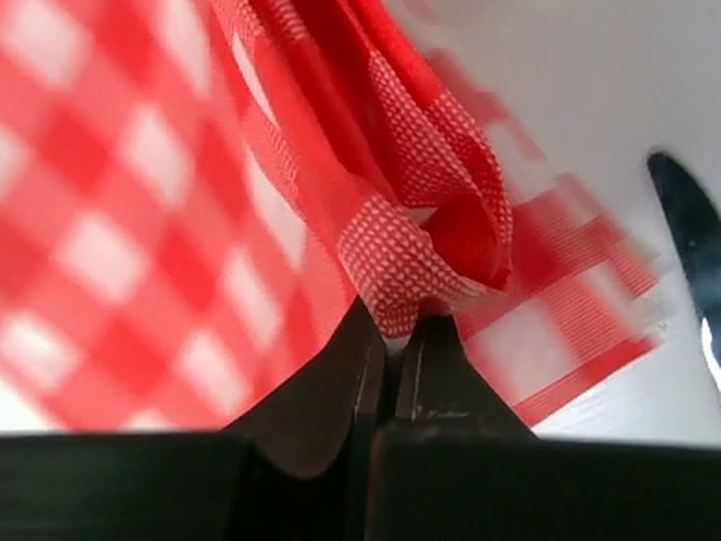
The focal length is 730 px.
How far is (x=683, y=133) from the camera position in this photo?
0.815 feet

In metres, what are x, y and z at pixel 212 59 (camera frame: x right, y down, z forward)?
(-0.054, -0.078, 0.267)

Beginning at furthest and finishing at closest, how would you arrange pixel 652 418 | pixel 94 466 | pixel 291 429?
1. pixel 652 418
2. pixel 291 429
3. pixel 94 466

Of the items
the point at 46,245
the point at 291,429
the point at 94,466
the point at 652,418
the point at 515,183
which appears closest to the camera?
the point at 94,466

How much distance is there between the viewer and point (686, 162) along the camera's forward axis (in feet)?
0.825

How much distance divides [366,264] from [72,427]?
253mm

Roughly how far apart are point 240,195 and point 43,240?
9.3 cm

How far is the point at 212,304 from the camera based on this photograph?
0.303 meters

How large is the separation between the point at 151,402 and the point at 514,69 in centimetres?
20.5

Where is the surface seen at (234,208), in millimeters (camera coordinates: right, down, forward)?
(-48, -24, 287)

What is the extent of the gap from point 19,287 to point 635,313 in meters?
0.257

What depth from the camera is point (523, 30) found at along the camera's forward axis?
0.818 feet

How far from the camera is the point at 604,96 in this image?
0.824 feet

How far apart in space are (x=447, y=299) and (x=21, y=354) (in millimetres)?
258

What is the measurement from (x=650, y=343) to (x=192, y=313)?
0.610 feet

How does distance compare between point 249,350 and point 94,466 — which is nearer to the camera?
point 94,466

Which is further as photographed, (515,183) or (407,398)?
(515,183)

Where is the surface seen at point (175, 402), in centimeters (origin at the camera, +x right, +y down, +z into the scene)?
(-7.8, 5.5, 31.9)

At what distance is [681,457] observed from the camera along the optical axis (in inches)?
1.31

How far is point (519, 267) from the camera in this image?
0.900 ft

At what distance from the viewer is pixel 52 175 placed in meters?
0.306

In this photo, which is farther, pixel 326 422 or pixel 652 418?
pixel 652 418

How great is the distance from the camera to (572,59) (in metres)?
0.249
